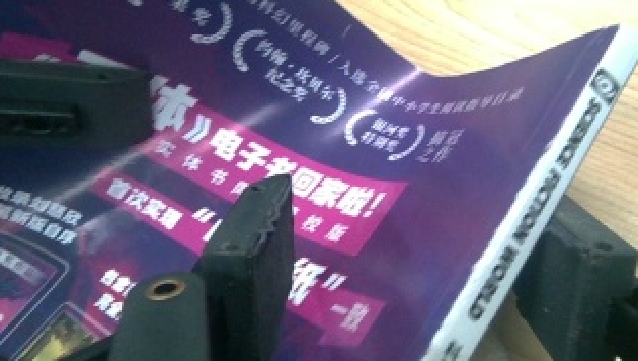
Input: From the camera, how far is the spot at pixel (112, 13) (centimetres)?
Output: 12.7 cm.
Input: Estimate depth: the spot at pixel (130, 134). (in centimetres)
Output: 13.7 cm.
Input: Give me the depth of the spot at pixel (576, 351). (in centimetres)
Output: 6.5 cm.
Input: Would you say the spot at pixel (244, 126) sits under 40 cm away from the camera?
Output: Yes.
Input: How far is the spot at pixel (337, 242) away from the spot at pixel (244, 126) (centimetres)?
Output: 5.7 cm.
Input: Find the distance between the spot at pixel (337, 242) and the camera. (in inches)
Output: 4.4 in.
